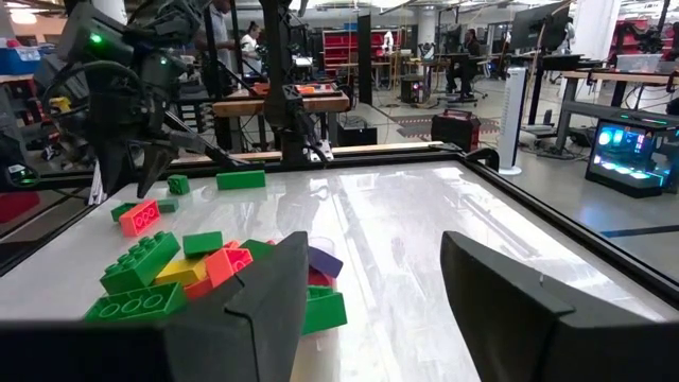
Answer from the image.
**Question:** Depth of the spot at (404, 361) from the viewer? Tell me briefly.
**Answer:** 11.1 inches, roughly.

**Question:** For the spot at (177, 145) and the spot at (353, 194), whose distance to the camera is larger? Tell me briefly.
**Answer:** Probably the spot at (353, 194).

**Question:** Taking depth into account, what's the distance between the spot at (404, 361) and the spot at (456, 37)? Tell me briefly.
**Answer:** 187.3 inches or so.

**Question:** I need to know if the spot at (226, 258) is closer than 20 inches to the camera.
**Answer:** Yes.

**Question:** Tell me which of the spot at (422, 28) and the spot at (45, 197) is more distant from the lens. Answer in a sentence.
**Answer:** I'd go with the spot at (422, 28).

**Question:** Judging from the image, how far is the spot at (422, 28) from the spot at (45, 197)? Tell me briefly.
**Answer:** Approximately 168.1 inches.

